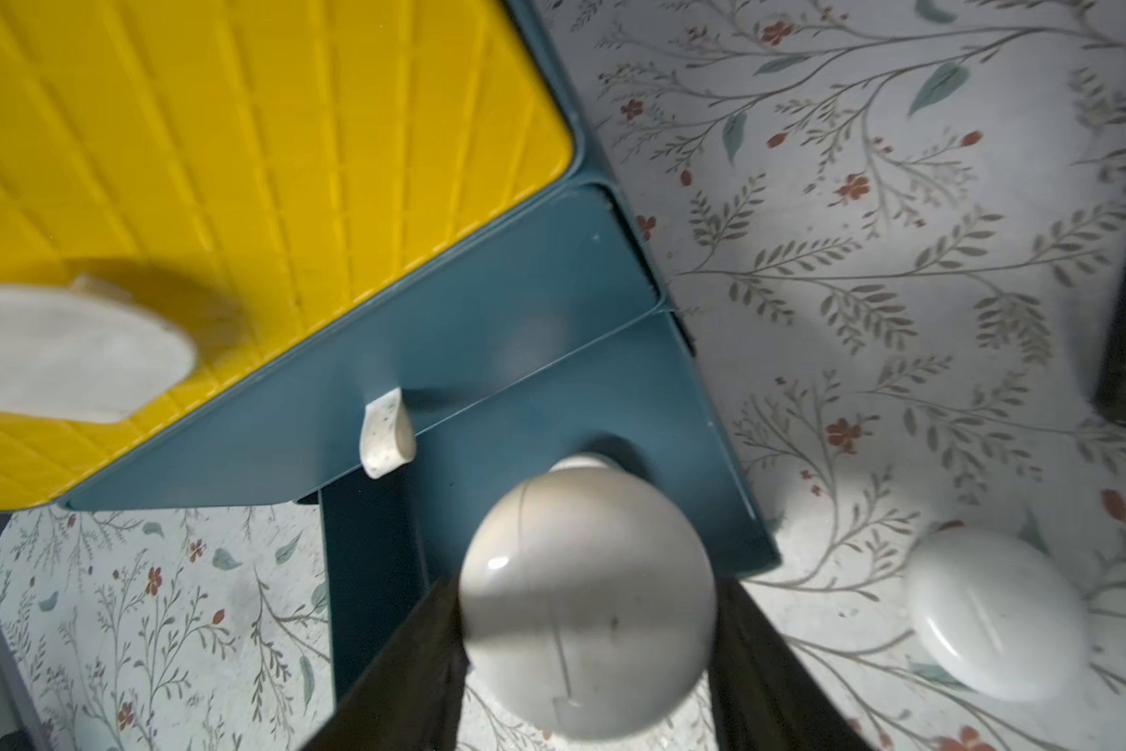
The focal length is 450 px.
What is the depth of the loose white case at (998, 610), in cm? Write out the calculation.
True span ≈ 4.8 cm
Edge pixels: (950, 675), (1042, 553)
Apparent span = √((1042 − 950)² + (675 − 553)²) = 153 px
Depth = focal length × true span / apparent span = 450 × 4.8 / 153 = 14.1 cm
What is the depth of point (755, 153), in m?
0.243
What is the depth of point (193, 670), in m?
0.290
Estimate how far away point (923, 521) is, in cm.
17.5
